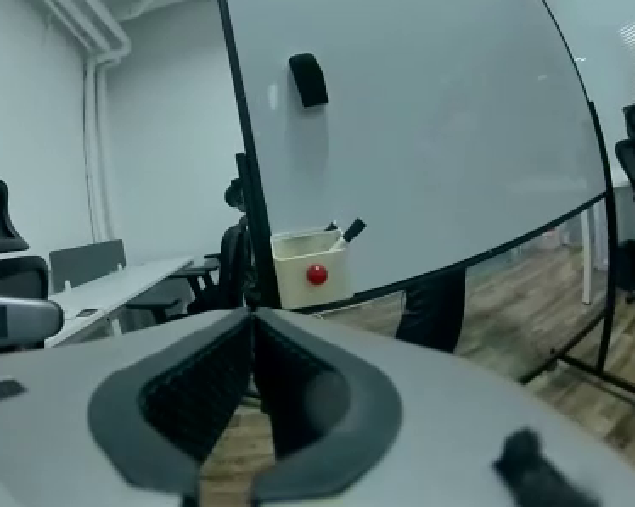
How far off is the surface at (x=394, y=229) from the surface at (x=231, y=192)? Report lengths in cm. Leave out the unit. 85.6
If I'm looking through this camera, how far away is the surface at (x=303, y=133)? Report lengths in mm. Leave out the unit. 460
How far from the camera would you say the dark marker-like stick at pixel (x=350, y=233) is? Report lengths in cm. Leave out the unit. 40.7
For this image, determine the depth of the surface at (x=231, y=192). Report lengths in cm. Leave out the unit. 113.5
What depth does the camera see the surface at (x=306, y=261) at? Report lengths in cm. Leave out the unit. 39.7
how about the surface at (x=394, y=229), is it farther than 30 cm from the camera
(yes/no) Yes.
